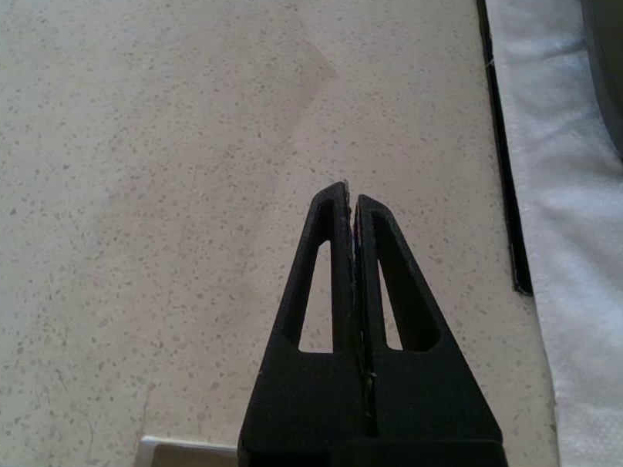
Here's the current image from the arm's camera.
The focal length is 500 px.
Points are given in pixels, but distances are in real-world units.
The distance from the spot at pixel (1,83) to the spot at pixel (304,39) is 21.8 cm.
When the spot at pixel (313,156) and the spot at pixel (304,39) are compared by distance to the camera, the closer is the spot at pixel (313,156).
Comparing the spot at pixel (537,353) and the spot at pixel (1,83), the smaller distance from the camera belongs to the spot at pixel (537,353).
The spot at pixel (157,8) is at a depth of 38.8 cm.
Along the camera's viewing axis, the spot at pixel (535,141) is 33.2 cm out.
